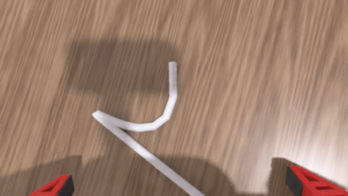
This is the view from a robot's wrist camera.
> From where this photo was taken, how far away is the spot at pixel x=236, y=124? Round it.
0.15 m
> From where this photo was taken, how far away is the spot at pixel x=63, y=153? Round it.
0.17 m
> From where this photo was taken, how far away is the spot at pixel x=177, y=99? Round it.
0.16 m
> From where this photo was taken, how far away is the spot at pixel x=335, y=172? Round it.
0.14 m
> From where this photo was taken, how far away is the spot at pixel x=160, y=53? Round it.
0.17 m
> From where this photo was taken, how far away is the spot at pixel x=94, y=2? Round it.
0.19 m
